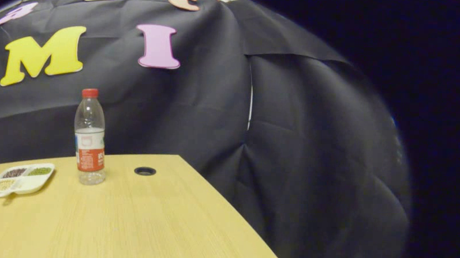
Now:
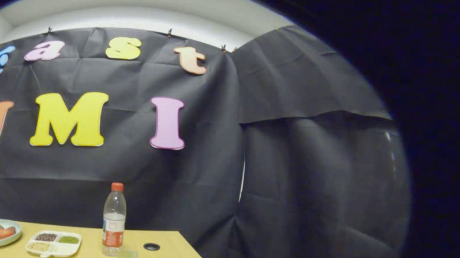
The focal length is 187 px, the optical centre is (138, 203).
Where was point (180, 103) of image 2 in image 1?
[171, 30]
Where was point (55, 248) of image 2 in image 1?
[20, 183]
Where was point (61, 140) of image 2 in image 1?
[34, 74]
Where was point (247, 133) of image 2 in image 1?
[253, 63]
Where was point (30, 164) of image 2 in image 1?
[2, 105]
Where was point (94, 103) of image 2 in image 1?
[70, 35]
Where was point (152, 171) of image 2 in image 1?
[142, 90]
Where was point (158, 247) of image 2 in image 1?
[153, 172]
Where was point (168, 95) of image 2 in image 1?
[156, 23]
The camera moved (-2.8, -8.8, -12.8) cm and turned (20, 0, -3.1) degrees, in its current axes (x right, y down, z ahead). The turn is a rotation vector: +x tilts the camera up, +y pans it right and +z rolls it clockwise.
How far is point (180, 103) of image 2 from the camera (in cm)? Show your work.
In image 1: (171, 30)
Lens distortion: too large to triangulate
Depth ≈ 77.7 cm
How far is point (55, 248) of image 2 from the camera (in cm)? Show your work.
In image 1: (20, 183)
Lens distortion: too large to triangulate
Depth ≈ 49.6 cm
